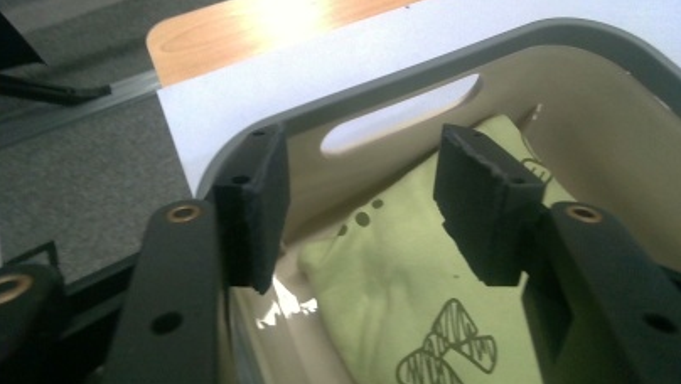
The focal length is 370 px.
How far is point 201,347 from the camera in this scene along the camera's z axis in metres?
0.050

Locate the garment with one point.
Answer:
(386, 307)

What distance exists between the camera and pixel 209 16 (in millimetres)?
318

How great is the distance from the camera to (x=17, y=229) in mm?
919

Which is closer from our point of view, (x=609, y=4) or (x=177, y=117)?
(x=177, y=117)

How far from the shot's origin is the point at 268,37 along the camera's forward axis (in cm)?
30.6

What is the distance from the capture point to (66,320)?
0.065 metres

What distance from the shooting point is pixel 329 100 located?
13.9cm

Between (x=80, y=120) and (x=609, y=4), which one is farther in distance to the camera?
(x=80, y=120)

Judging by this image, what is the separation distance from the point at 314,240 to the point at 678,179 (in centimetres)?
16.2

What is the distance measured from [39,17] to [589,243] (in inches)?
67.49

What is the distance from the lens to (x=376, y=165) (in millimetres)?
185

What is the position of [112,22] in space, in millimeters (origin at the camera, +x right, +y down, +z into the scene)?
(-784, -582, 1237)

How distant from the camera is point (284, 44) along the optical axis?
0.302m

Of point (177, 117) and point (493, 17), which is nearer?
point (177, 117)

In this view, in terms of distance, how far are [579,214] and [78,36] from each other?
1.560 m

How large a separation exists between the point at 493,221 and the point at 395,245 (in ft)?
0.286

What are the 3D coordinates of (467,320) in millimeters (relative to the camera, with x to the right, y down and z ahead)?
(55, 56, 158)
